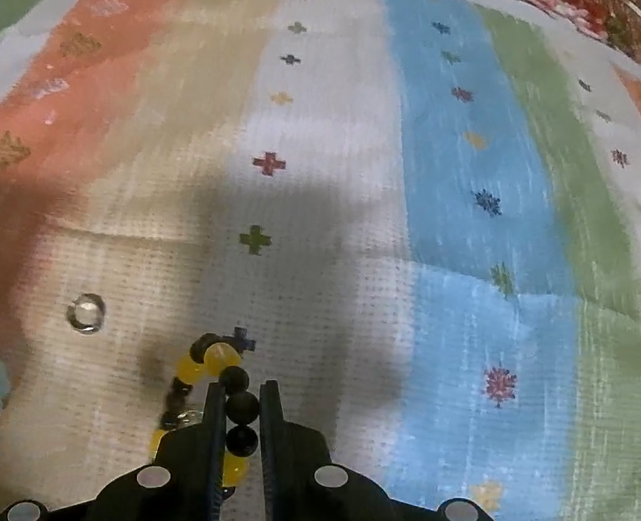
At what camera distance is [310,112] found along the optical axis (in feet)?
0.906

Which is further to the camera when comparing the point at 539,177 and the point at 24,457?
the point at 539,177

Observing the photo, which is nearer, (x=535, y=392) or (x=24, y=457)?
(x=24, y=457)

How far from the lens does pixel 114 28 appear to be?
12.24 inches

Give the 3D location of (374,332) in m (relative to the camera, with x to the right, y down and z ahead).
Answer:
(0.027, 0.034, 0.202)

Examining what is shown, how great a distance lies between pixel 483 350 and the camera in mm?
208

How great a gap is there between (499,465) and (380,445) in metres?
0.068

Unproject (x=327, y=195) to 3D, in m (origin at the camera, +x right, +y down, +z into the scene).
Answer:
(0.004, -0.038, 0.242)

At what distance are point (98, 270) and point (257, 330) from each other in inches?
3.67

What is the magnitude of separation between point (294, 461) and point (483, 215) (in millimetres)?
213

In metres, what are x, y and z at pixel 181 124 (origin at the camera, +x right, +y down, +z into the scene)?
(-0.089, -0.092, 0.259)

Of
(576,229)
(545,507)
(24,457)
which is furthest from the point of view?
(576,229)

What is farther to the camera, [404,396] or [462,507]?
[404,396]

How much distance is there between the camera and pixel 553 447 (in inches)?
7.47

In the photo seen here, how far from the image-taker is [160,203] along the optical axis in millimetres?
227

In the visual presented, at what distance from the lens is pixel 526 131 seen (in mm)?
309

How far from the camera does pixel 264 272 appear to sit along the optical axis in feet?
0.702

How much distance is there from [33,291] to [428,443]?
0.726 feet

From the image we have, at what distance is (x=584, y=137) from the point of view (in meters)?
0.330

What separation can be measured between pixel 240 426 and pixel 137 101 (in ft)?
0.817

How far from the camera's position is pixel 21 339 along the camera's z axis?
17.7 centimetres

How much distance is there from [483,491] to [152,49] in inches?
15.06

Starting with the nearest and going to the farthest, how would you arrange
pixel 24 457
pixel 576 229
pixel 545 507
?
pixel 24 457 < pixel 545 507 < pixel 576 229
